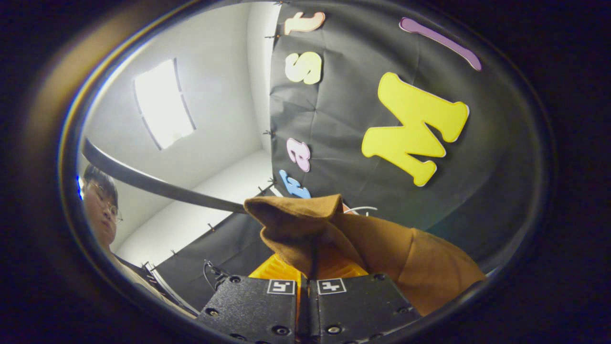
**Camera distance of the spot at pixel (436,185)?**
0.382m

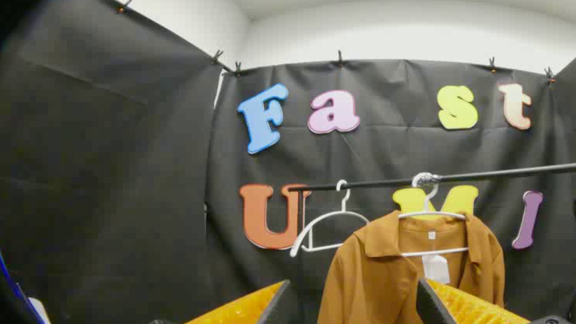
**Camera distance of the spot at pixel (345,0)?**
1.739m

